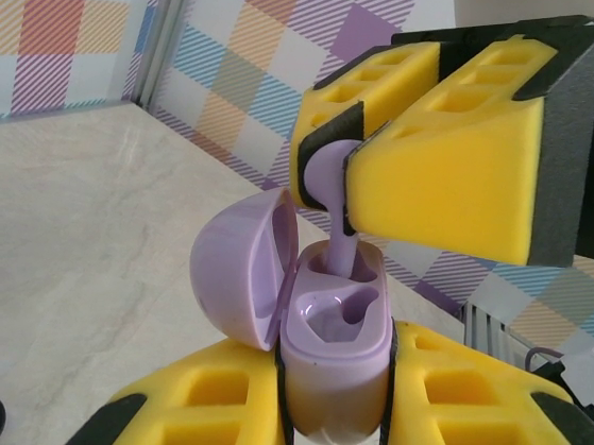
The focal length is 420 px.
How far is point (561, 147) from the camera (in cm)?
8.6
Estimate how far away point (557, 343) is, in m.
0.739
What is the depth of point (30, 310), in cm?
36.9
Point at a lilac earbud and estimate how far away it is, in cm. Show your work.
Position in the image: (322, 175)
Endpoints: (328, 270), (333, 142)
Span in pixels = √((333 - 328)² + (270 - 142)²) = 128 px
Physical span ≈ 2.7 cm
Depth = focal length × physical span / span in pixels = 420 × 2.7 / 128 = 8.9 cm
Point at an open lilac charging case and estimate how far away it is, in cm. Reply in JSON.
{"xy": [328, 345], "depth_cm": 6.8}
